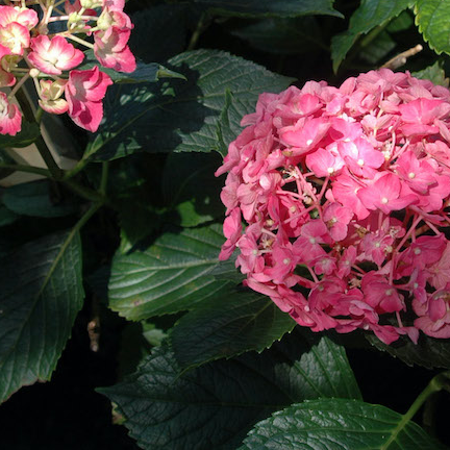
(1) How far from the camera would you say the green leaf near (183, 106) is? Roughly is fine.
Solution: 593 mm
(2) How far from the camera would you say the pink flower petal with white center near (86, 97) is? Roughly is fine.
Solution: 506 mm
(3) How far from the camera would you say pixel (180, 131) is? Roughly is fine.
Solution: 580 mm
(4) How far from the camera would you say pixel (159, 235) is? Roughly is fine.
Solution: 642 mm
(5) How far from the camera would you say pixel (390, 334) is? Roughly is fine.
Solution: 509 mm
